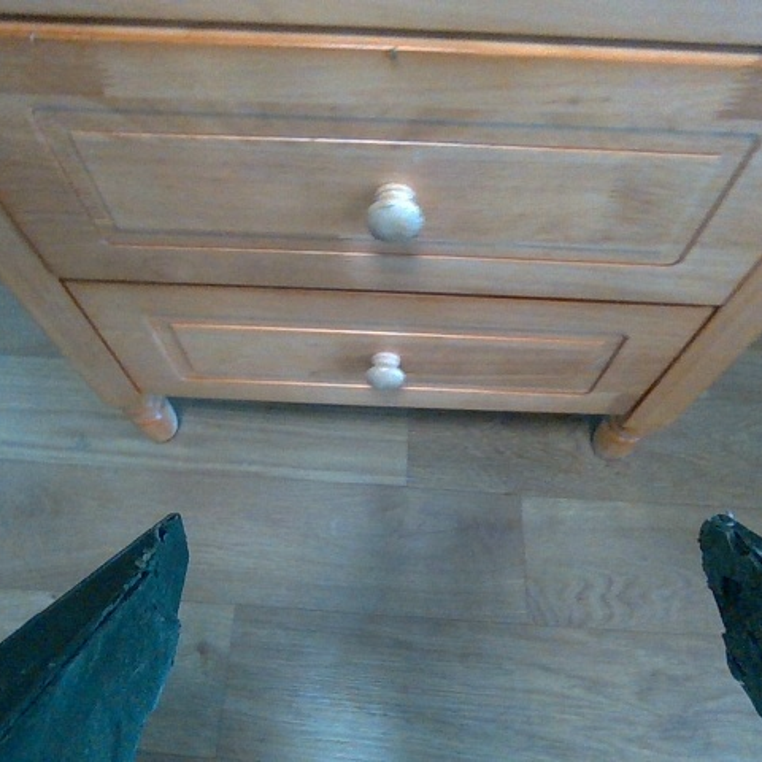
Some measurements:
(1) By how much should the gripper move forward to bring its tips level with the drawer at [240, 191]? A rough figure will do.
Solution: about 22 centimetres
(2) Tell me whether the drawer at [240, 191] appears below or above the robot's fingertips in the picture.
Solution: above
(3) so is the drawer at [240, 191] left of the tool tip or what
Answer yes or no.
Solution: yes
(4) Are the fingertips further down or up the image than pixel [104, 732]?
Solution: up
